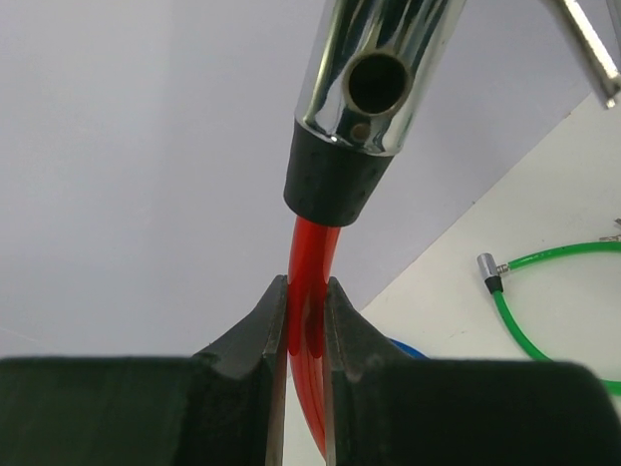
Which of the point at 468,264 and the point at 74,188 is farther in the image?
the point at 468,264

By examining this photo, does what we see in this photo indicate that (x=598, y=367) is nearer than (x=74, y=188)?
Yes

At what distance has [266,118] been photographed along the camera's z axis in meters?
0.516

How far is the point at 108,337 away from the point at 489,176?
657 millimetres

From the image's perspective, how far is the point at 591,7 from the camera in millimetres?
607

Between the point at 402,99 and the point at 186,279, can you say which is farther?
the point at 186,279

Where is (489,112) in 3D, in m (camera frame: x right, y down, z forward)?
(0.289, -0.194, 0.616)

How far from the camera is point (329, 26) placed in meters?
0.068

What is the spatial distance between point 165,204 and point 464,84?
0.471 metres

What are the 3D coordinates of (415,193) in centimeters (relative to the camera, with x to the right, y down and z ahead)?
(17.0, -6.4, 62.5)

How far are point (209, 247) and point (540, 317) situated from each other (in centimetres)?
43.9

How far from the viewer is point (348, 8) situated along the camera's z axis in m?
0.065

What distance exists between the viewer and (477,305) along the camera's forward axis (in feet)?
1.733

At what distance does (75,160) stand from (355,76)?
0.496 meters

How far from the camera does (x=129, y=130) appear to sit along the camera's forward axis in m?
0.472

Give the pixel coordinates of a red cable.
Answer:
(313, 269)

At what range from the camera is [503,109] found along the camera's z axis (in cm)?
62.3

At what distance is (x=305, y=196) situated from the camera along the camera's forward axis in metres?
0.086

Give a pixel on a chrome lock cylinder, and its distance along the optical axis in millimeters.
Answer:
(378, 66), 68 millimeters
